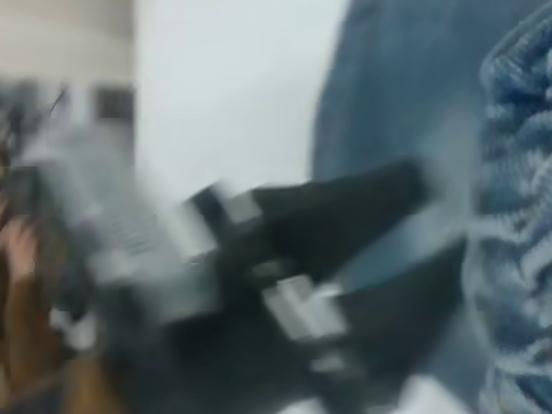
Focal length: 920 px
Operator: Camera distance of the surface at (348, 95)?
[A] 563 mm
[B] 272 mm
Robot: A
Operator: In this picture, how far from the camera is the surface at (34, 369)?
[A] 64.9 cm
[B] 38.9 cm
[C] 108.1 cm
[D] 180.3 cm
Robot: D
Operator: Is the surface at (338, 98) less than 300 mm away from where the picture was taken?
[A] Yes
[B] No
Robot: B
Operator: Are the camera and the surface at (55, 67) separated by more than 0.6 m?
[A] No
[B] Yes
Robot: B
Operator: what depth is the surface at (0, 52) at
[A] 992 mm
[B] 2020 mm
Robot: A
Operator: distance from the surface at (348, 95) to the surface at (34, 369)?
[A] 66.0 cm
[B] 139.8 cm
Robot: B
